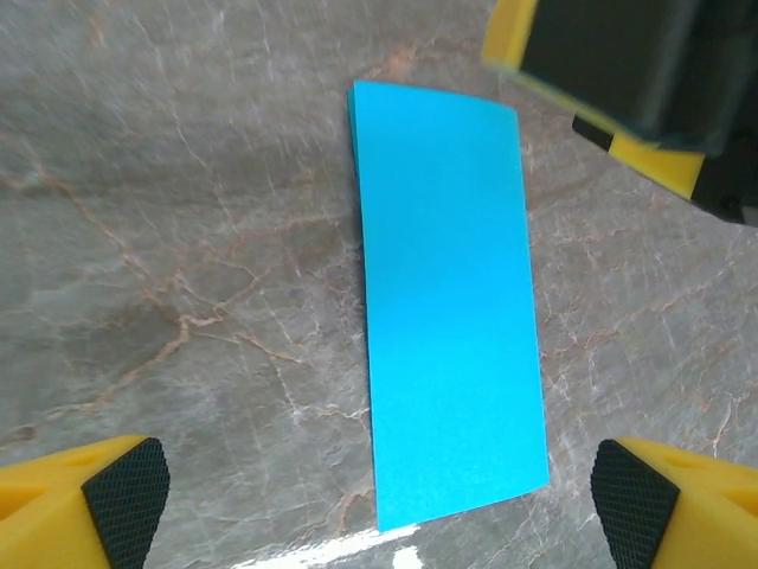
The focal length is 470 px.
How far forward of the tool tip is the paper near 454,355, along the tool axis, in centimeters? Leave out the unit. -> 11.1
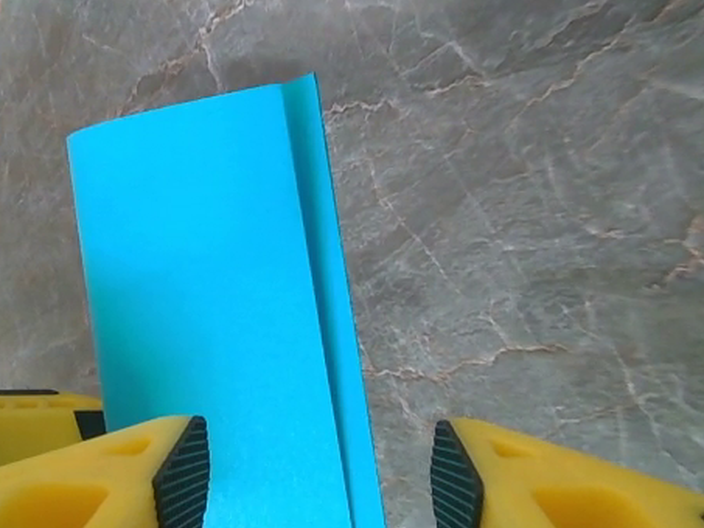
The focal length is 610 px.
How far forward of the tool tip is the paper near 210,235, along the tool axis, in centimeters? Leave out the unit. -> 8.4
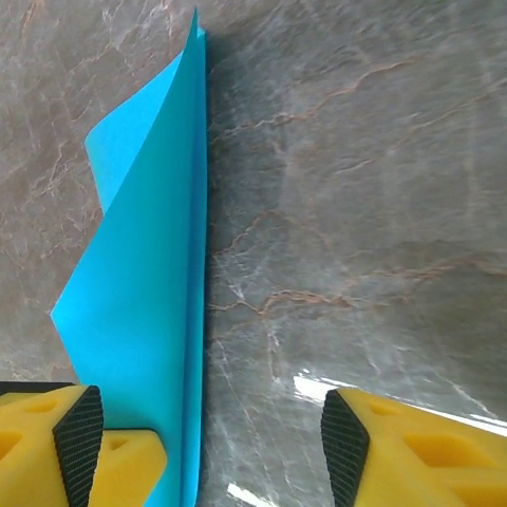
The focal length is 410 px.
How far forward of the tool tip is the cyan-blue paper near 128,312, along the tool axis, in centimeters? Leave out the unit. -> 3.3
